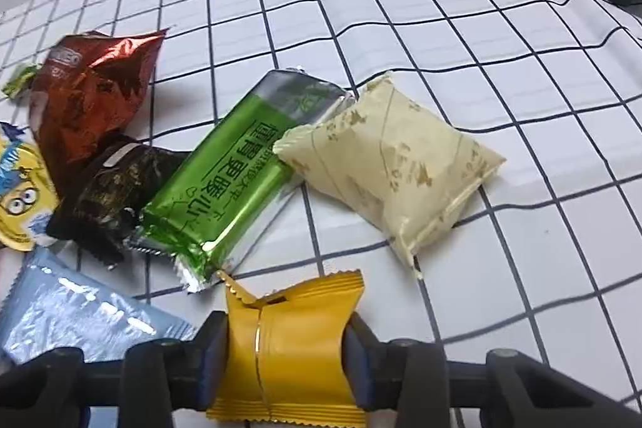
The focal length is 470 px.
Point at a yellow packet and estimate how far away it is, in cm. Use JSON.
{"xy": [283, 373], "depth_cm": 12.9}
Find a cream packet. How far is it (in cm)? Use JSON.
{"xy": [384, 156], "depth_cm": 16.5}
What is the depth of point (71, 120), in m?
0.213
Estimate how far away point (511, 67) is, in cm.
23.0
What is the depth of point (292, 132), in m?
0.196
